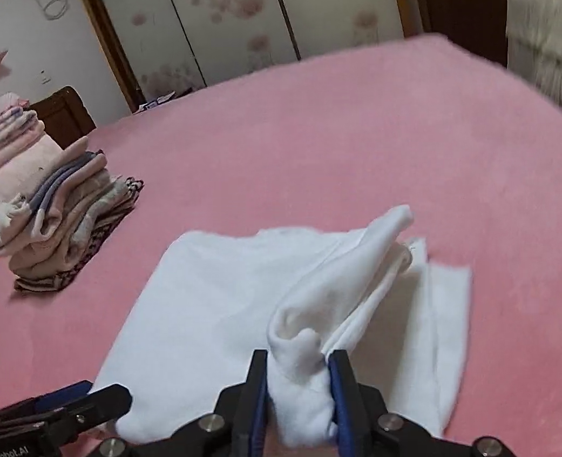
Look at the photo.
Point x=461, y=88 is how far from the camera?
55.3 cm.
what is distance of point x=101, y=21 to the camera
196.5 cm.
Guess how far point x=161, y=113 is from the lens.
144.0 cm.
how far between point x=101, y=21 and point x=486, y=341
295.7 cm.
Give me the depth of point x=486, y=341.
18.4 cm.
